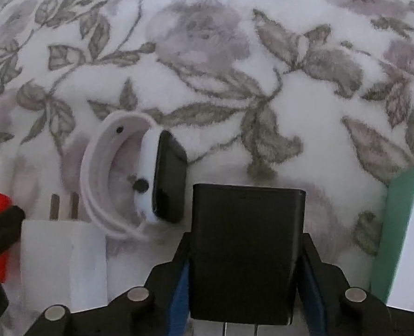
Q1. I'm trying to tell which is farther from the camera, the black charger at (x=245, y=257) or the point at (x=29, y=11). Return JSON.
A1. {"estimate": "point at (x=29, y=11)"}

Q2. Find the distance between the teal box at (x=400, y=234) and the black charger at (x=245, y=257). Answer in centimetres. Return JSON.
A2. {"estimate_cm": 6.1}

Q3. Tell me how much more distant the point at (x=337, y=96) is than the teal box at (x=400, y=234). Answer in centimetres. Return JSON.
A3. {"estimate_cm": 5.2}

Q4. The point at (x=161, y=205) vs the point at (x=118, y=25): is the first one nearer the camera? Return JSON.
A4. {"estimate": true}

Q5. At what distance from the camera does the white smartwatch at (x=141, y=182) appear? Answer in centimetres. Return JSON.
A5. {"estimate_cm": 10.5}

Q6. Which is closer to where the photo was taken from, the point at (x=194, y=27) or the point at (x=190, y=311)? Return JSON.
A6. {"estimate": "point at (x=190, y=311)"}

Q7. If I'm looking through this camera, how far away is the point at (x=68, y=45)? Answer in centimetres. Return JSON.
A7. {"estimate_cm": 18.2}

